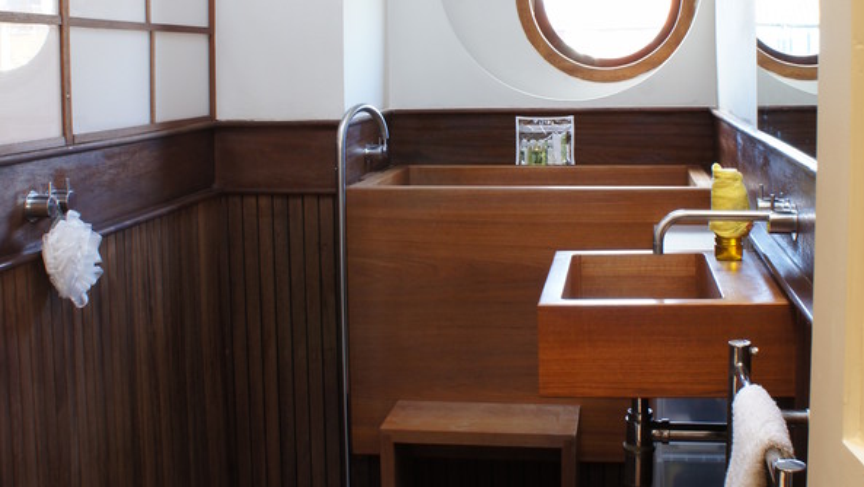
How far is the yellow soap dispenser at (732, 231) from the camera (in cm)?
232.6
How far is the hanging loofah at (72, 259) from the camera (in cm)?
220.9
